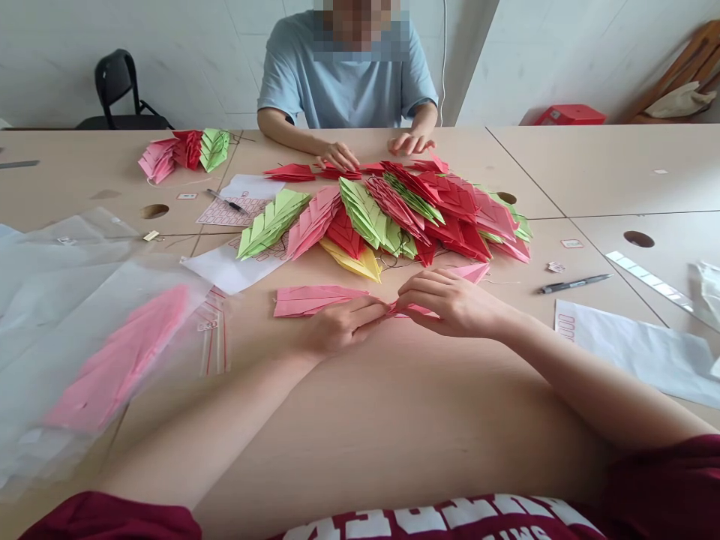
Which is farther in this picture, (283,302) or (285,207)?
(285,207)

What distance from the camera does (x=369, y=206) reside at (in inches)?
15.88

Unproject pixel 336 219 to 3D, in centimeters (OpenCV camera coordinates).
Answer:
(-4.0, -11.5, 41.3)

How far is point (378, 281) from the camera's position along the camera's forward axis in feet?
1.165

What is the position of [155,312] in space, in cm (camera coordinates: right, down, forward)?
(-27.2, 7.5, 33.6)

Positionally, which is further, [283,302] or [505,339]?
[283,302]

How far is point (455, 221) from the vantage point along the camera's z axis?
362mm

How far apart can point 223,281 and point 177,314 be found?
79mm

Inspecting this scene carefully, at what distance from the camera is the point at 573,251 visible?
1.332ft

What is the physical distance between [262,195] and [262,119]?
317 millimetres

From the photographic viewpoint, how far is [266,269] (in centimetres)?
39.2

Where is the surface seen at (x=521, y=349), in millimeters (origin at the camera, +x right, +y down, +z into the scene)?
(170, 110, 237)

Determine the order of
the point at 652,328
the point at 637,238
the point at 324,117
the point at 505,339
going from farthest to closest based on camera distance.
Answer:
1. the point at 324,117
2. the point at 637,238
3. the point at 652,328
4. the point at 505,339

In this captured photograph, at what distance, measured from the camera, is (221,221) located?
18.38 inches

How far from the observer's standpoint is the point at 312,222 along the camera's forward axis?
1.323 ft

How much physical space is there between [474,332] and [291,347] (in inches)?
8.02

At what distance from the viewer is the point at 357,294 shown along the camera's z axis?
1.121ft

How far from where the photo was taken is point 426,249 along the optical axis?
1.291 ft

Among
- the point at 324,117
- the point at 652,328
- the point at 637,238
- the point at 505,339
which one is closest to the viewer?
the point at 505,339

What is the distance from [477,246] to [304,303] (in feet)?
0.954

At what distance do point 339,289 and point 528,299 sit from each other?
290 millimetres

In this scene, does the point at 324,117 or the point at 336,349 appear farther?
the point at 324,117

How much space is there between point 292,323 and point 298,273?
0.107 m
